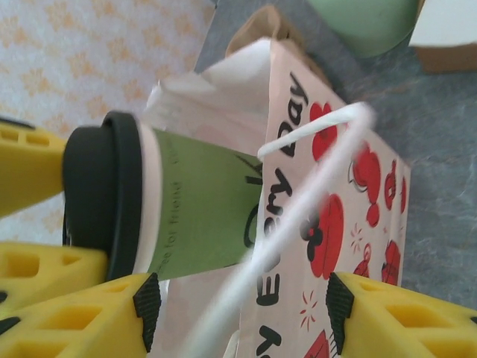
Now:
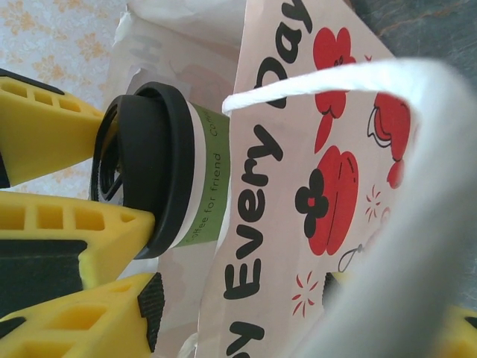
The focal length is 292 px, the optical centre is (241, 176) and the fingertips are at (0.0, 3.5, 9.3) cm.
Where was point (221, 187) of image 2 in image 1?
[240, 216]
